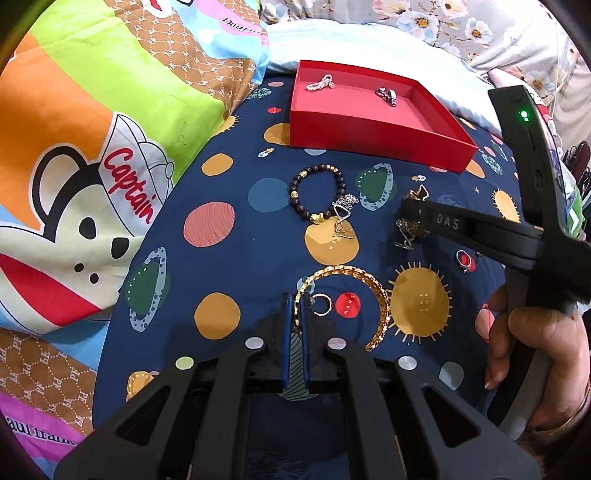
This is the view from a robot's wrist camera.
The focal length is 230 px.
(1) Estimate depth: the planet-print bedsheet at (229, 259). In m, please.
Solution: about 0.176 m
(2) I'd like the distance from the camera to the point at (309, 53). In m, please.
Solution: about 0.376 m
(3) Looking at this photo, what's the depth of the point at (328, 140)? In m, please.
Solution: about 0.234 m
(4) Tell me if the point at (114, 224) is beyond 0.3 m from the camera. Reply YES or NO.
Solution: NO
(5) distance camera the red tray at (369, 137)
In m, please.
Solution: about 0.224 m
